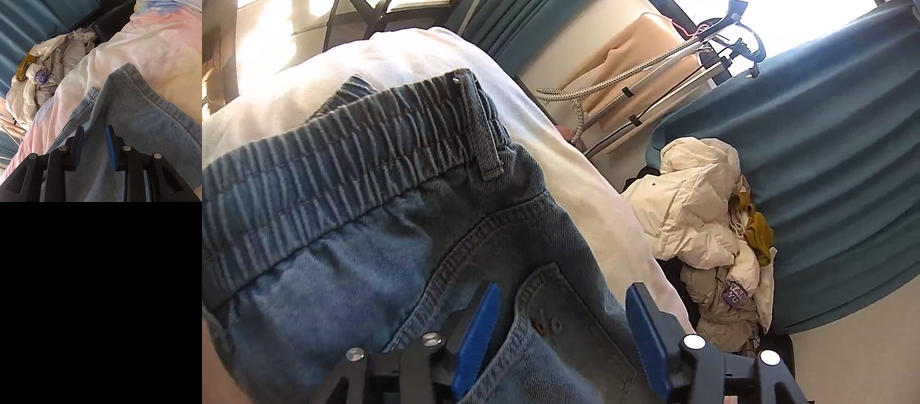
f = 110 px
- How far do you reckon the faded jeans at column 151, row 127 is from point column 91, row 145? Tell me briefly.
- That's roughly 8 centimetres.
- What's the depth to the faded jeans at column 151, row 127? Tell me briefly.
- Approximately 11 centimetres.
- please estimate depth for point column 142, row 122
Tell me briefly.
- About 12 centimetres from the camera.
- Which is closer to the camera if you compare point column 91, row 145 and point column 61, row 38? Tell me briefly.
- The nearer one is point column 91, row 145.
- Could you estimate how far point column 143, row 25 is from the camera? Tell me briefly.
- I'd say 21 centimetres.
- camera to point column 16, row 158 distance pls
Tell me briefly.
- Maybe 24 centimetres.
